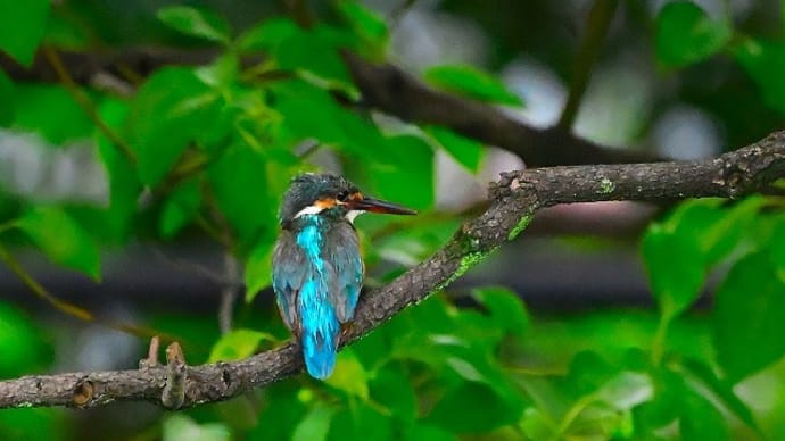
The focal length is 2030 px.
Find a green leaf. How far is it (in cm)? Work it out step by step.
Pixel: (117, 172)
Endpoints: (109, 98), (124, 240)
Size in the image = √((124 - 109)² + (240 - 98)²) = 143 px
Actual size ≈ 9.7 cm
Distance = focal length · actual size / size in the image = 2030 · 9.7 / 143 = 137.7 cm
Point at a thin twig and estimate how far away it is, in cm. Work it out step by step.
Pixel: (87, 103)
Endpoints: (43, 48), (133, 161)
Size in the image = √((133 - 43)² + (161 - 48)²) = 144 px
Actual size ≈ 9.9 cm
Distance = focal length · actual size / size in the image = 2030 · 9.9 / 144 = 139.6 cm
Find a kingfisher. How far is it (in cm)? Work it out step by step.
Pixel: (321, 261)
Endpoints: (310, 373), (330, 173)
Size in the image = √((330 - 310)² + (373 - 173)²) = 201 px
Actual size ≈ 12.1 cm
Distance = focal length · actual size / size in the image = 2030 · 12.1 / 201 = 122.2 cm
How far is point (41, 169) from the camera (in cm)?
186.6
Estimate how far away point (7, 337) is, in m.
1.501
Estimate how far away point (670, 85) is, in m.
1.840
